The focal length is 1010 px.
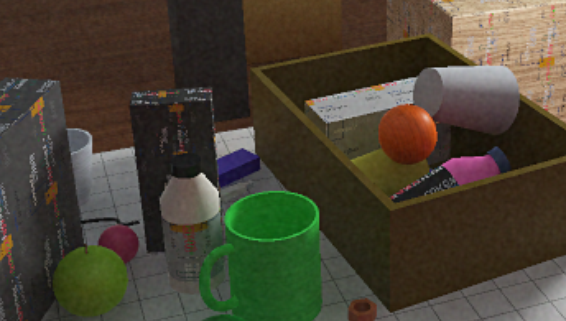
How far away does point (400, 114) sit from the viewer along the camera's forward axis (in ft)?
3.64

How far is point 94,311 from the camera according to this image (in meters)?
1.03

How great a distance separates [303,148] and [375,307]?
22.5 centimetres

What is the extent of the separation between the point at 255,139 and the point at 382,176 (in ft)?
0.76

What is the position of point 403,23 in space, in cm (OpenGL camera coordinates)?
(31.0, 35.1, -256.7)

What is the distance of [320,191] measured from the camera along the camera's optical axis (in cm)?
113.6

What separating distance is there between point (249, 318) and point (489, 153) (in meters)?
0.31

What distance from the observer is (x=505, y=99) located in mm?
1157

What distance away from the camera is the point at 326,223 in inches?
44.82

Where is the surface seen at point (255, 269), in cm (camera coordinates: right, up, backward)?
(-2.4, -10.2, -97.4)

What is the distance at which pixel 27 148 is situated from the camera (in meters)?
0.99

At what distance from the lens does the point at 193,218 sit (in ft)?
3.38

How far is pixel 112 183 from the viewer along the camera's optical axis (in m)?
1.28
